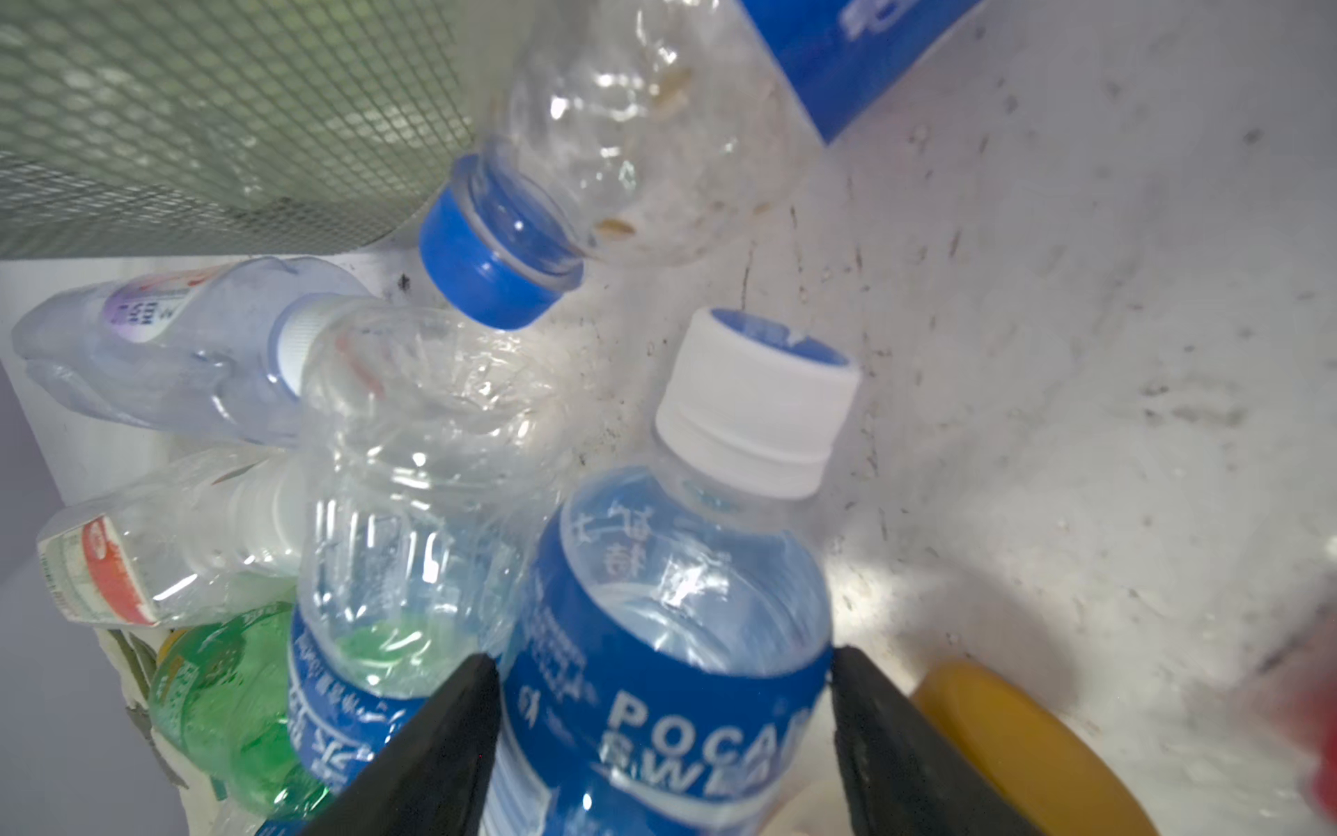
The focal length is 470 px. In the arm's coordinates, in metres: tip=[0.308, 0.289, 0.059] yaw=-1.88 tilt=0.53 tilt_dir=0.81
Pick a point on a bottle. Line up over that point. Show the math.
Bottle: pixel (666, 660)
Spot straight below the gripper: (655, 673)
Offset right in the image ≈ 0.010 m
Offset up in the image ≈ 0.018 m
Image right, in the arm's axes = (cos(yaw), sin(yaw)) = (cos(-1.88), sin(-1.88)) = (-0.304, -0.953)
Image up, in the arm's axes = (-sin(yaw), cos(yaw)) = (0.953, -0.304)
Move = offset right × image right + offset up × image up = 0.010 × (-0.304, -0.953) + 0.018 × (0.953, -0.304) = (0.014, -0.015) m
Target = tip + move = (0.308, 0.289) + (0.014, -0.015) = (0.322, 0.274) m
Distance to move = √(0.014² + (-0.015)²) = 0.021 m
Lined up before moving (within 0.02 m)? 0.021 ≥ 0.02, so no
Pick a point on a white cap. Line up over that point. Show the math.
White cap: pixel (317, 308)
Spot straight below the gripper: (655, 673)
Offset right in the image ≈ -0.112 m
Offset up in the image ≈ 0.064 m
Image right, in the arm's axes = (cos(yaw), sin(yaw)) = (cos(-1.88), sin(-1.88)) = (-0.304, -0.953)
Image up, in the arm's axes = (-sin(yaw), cos(yaw)) = (0.953, -0.304)
Move = offset right × image right + offset up × image up = -0.112 × (-0.304, -0.953) + 0.064 × (0.953, -0.304) = (0.095, 0.087) m
Target = tip + move = (0.308, 0.289) + (0.095, 0.087) = (0.403, 0.376) m
Distance to move = √(0.095² + 0.087²) = 0.129 m
Lined up before moving (within 0.02 m)? 0.129 ≥ 0.02, so no
